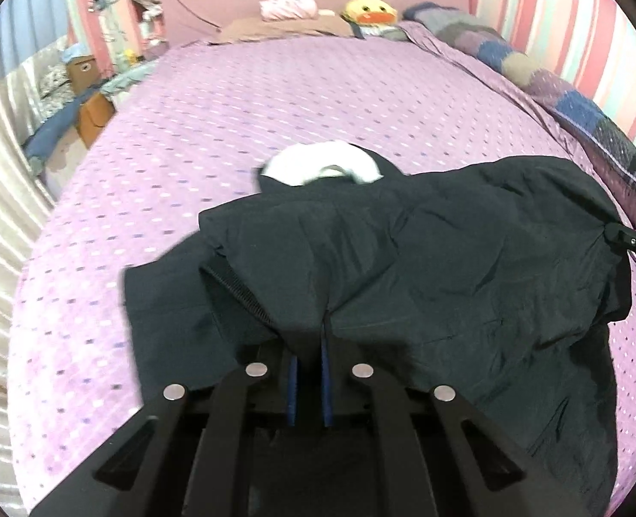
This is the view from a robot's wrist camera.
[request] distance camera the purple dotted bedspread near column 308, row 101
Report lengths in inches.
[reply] Estimated at 20.7 inches.
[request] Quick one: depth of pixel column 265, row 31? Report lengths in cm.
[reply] 89.8 centimetres, roughly.
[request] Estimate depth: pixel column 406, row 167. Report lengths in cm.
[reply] 40.8 centimetres or so.
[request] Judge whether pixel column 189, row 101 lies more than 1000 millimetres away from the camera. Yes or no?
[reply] no
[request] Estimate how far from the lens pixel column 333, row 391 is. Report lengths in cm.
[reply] It's about 7.3 centimetres away.
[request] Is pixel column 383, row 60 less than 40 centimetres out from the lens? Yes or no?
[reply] no
